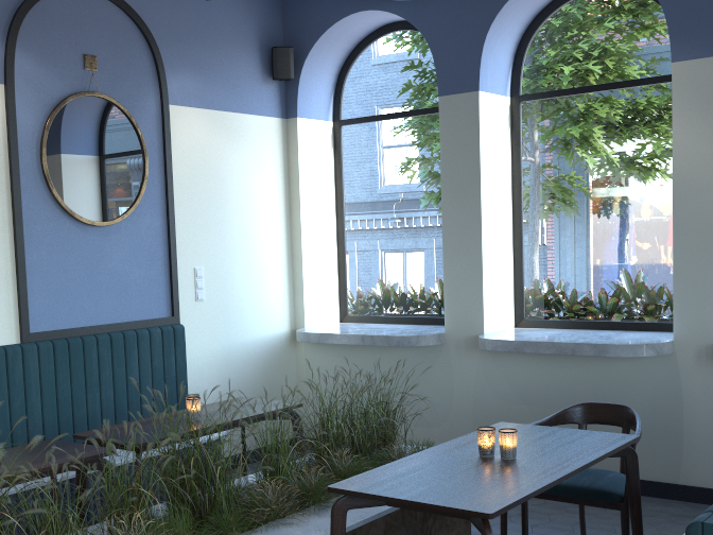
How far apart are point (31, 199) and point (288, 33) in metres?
2.80

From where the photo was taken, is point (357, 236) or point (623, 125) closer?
point (623, 125)

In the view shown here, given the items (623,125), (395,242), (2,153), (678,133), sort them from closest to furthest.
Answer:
1. (2,153)
2. (678,133)
3. (623,125)
4. (395,242)

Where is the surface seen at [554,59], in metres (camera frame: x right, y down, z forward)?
(1.39, -1.45, 6.81)

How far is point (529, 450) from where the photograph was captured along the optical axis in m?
4.07

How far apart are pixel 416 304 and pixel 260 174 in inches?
63.2

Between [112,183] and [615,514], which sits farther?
[112,183]

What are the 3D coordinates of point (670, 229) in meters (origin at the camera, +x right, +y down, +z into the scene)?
(2.07, -0.24, 6.39)

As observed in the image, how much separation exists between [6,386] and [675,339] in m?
4.04

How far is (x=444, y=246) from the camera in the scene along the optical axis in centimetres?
681

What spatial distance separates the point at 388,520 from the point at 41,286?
271 centimetres

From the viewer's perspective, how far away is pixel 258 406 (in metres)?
5.39

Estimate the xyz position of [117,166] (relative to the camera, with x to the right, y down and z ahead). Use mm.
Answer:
(-1574, -666, 6162)

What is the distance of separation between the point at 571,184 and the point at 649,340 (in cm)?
136

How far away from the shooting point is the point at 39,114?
570cm

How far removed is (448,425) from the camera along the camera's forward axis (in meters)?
6.85

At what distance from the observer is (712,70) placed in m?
5.72

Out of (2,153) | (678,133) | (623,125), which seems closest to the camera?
(2,153)

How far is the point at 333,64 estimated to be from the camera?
305 inches

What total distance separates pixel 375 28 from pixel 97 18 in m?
2.40

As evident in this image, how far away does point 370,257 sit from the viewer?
307 inches

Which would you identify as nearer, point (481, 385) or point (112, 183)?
point (112, 183)

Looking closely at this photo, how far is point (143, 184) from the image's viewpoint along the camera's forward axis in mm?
6327
